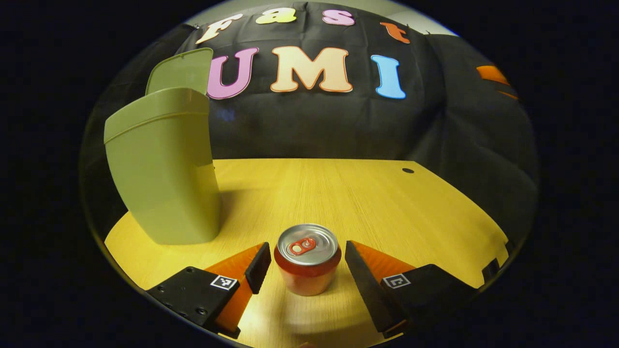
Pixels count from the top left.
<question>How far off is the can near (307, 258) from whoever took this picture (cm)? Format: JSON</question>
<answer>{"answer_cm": 10.8}</answer>
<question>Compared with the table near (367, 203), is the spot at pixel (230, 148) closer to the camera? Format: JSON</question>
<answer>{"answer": false}</answer>
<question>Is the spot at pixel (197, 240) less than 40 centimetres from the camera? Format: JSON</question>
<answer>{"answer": true}</answer>
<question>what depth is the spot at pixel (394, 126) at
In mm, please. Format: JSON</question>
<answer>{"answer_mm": 613}</answer>
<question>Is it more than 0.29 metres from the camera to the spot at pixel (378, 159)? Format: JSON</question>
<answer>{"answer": true}</answer>
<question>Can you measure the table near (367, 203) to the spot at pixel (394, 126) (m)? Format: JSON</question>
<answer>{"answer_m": 0.509}</answer>
